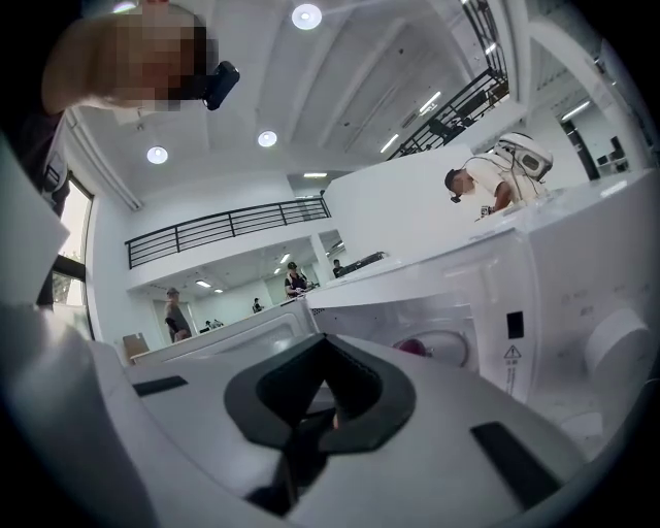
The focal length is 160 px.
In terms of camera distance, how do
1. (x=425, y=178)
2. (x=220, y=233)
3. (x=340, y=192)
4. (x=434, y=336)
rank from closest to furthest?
(x=434, y=336) < (x=425, y=178) < (x=220, y=233) < (x=340, y=192)

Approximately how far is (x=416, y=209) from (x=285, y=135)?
5198 millimetres

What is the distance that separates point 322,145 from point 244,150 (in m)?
3.091

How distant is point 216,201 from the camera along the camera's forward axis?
3840mm

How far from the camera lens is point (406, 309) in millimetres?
416

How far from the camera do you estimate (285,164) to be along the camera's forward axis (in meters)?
5.019

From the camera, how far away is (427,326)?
339 millimetres

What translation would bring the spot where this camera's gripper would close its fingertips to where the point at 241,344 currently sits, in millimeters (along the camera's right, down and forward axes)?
(-146, 95, 128)

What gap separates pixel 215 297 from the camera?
21.340ft

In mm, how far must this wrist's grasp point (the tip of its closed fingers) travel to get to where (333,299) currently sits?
127

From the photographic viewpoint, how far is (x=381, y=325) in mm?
409

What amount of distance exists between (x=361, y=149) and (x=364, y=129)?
3.791ft

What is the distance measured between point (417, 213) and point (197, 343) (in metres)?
3.380

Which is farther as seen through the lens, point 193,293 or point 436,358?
point 193,293

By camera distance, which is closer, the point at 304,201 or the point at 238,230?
the point at 238,230

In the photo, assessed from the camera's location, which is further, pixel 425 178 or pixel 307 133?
pixel 307 133

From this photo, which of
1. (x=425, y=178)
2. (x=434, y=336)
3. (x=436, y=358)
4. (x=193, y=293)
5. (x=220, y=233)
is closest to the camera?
(x=436, y=358)

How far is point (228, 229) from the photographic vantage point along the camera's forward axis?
3871mm

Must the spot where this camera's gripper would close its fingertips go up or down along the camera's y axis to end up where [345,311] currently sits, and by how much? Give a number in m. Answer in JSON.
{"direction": "down", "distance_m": 0.067}

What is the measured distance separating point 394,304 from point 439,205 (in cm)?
283.1

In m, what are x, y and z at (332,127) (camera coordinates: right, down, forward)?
(0.144, -5.072, 4.846)

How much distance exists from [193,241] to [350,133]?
6830 mm

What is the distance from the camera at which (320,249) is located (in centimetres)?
480.3

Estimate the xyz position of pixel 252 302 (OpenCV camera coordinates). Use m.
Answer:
(-3.843, 2.088, 7.234)

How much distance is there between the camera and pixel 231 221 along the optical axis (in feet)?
12.858

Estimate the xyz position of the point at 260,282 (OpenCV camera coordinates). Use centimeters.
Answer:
(-351.0, 107.7, 759.6)

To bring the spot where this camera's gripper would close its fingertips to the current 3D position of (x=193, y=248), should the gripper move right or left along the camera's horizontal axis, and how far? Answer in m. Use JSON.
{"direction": "left", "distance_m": 3.456}
